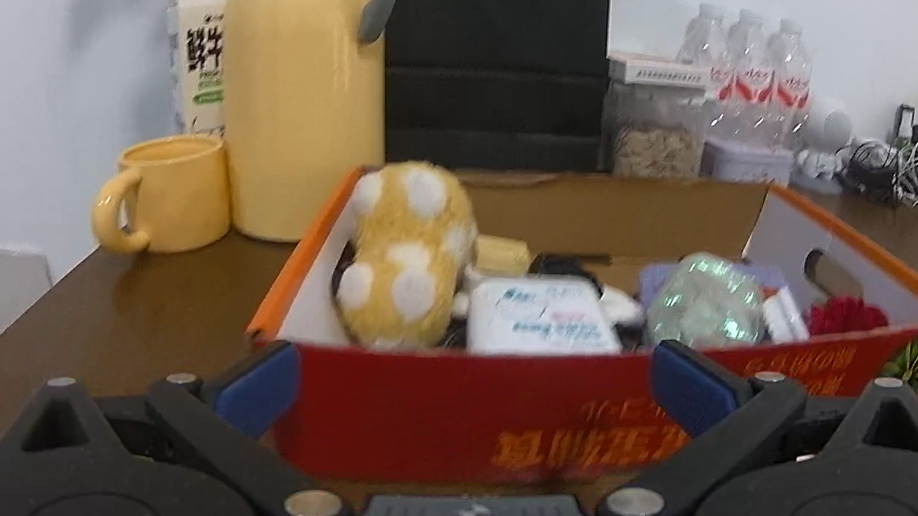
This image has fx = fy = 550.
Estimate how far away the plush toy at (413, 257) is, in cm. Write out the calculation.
True span ≈ 5.6 cm
Edge pixels: (354, 249), (464, 265)
Span in pixels = √((464 - 354)² + (265 - 249)²) = 111 px
Depth = focal length × true span / span in pixels = 550 × 5.6 / 111 = 27.7 cm
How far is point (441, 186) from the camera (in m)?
0.270
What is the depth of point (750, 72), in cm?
62.3
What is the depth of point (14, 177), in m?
0.648
